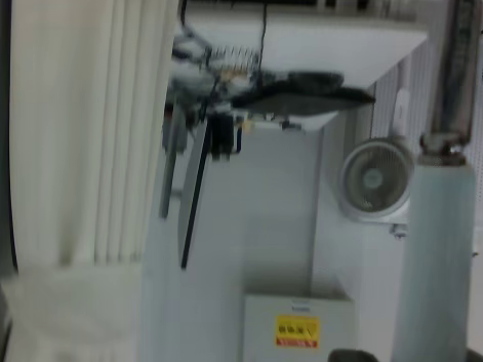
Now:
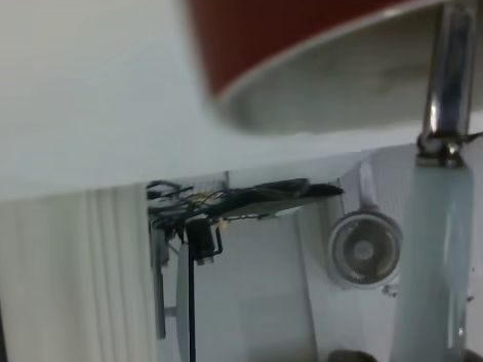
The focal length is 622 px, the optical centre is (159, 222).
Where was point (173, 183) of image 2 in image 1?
[206, 40]
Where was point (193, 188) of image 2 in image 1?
[224, 55]
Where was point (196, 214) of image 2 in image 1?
[221, 103]
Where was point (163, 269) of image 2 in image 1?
[178, 154]
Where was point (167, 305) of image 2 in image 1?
[174, 187]
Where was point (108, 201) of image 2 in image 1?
[136, 4]
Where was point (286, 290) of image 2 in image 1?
[294, 212]
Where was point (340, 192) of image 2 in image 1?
[373, 101]
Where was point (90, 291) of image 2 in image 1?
[101, 91]
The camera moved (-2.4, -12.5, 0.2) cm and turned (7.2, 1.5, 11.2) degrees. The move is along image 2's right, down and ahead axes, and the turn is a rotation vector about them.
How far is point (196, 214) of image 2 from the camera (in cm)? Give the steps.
Same point in image 1: (221, 103)
Lens distortion: small
With the camera's turn undone = (221, 103) rotated by (-7.2, -1.5, -11.2) degrees = (187, 174)
Shift in y = 174 − 214 = -40 px
Pixels from centre = 174 − 222 = -48 px
Depth = (focal length × move down − pixels from centre × move ahead) ÷ shift = (622 × (-12.5) − (-48) × 0.2) ÷ (-40) = (-7775 − (-9.6)) ÷ (-40) = -7765.4 ÷ (-40) = 194.1 cm
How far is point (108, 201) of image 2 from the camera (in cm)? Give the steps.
Same point in image 1: (136, 4)
Lens distortion: small
With the camera's turn undone = (136, 4) rotated by (-7.2, -1.5, -11.2) degrees = (88, 97)
Shift in y = 97 − 201 = -104 px
Pixels from centre = 97 − 222 = -125 px
Depth = (focal length × move down − pixels from centre × move ahead) ÷ shift = (622 × (-12.5) − (-125) × 0.2) ÷ (-104) = (-7775 − (-25)) ÷ (-104) = -7750 ÷ (-104) = 74.5 cm
